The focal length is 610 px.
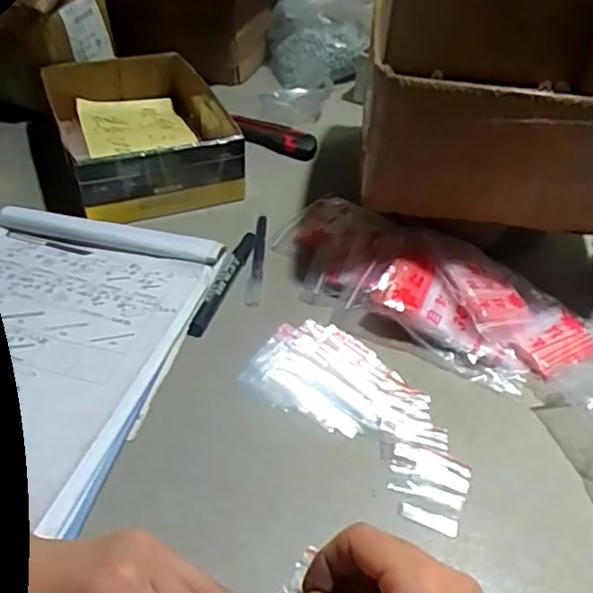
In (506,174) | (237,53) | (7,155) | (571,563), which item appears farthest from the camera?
(237,53)

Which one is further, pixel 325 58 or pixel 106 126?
pixel 325 58

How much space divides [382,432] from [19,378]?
273 mm

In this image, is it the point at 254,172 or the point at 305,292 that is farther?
the point at 254,172

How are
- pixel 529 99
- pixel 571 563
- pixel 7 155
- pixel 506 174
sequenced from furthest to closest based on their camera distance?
pixel 7 155, pixel 506 174, pixel 529 99, pixel 571 563

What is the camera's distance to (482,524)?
15.83 inches

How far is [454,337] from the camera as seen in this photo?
0.507m

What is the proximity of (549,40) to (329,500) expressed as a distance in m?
0.579

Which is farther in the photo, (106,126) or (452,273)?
(106,126)

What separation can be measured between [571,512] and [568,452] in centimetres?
5.2

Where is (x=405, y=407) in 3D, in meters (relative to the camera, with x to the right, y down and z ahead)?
(0.083, 0.084, 0.465)

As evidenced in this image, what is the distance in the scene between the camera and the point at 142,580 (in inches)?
11.34

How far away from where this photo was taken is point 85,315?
511mm

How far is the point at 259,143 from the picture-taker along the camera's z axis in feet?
2.443

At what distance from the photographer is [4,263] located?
0.545 metres

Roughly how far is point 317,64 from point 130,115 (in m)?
0.282

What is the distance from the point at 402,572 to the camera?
282mm

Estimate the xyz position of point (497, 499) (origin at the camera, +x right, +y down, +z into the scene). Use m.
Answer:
(0.137, 0.138, 0.416)

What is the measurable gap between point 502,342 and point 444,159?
15.7cm

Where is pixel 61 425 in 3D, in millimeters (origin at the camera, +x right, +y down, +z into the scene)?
(-165, 91, 429)

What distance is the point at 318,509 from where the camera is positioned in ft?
1.325

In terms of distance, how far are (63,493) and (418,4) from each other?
568mm

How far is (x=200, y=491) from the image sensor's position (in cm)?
41.1
